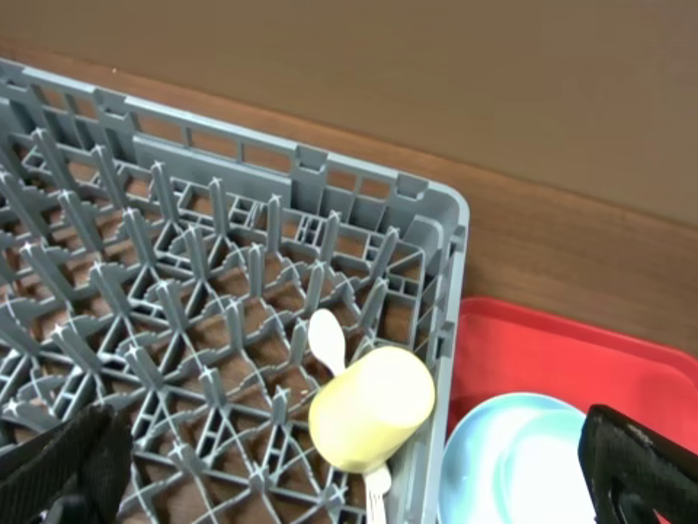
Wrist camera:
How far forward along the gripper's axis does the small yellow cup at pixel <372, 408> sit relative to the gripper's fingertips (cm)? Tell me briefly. About 16.1 centimeters.
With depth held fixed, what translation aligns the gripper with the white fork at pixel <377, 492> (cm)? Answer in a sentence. Shift it 1.6 centimeters to the right and 24.2 centimeters down.
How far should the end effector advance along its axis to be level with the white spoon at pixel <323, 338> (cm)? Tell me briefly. Looks like 26.6 centimeters.
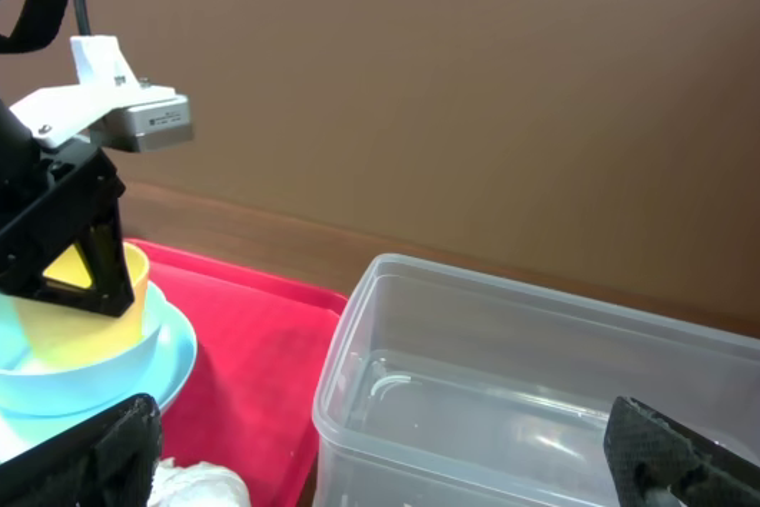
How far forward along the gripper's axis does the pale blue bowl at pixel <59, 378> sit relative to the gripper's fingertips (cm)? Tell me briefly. About 13.2 centimeters.
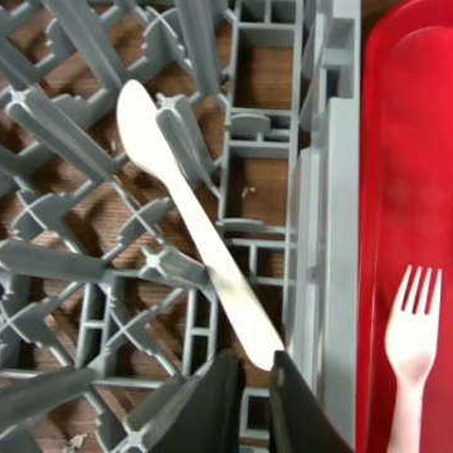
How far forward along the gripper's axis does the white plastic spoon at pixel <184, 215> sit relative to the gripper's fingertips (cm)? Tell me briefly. About 10.8 centimeters.
